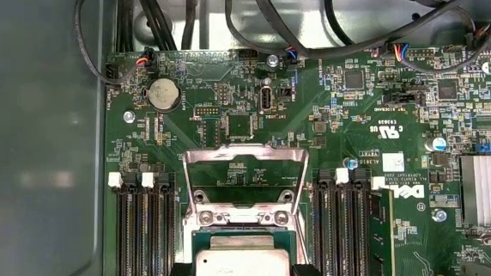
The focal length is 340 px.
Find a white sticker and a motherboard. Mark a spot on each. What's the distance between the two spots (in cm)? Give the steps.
White sticker: at (392, 161), depth ≈ 21.2 cm
Motherboard: at (389, 204), depth ≈ 17.9 cm
Gap across the image ≈ 2.8 cm
Depth gap = 21.2 − 17.9 = 3.3 cm
Total distance = √(gap across the image² + depth gap²) = √(2.8² + 3.3²) = 4.3 cm
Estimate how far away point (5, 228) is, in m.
0.13
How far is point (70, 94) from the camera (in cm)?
18.5
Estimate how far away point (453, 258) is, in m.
0.20
